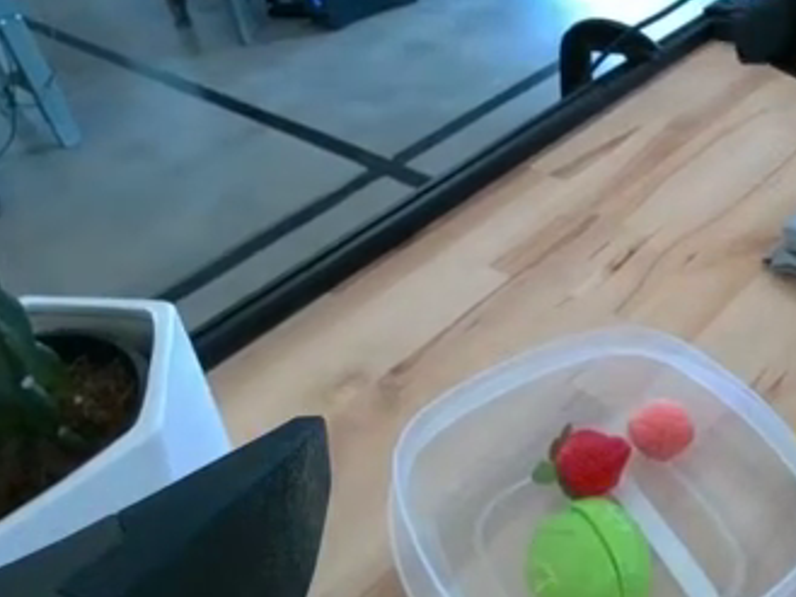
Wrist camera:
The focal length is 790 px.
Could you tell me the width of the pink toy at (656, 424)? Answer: Approximately 3.0 cm.
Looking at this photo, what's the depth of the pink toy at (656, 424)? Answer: Approximately 39.1 cm.
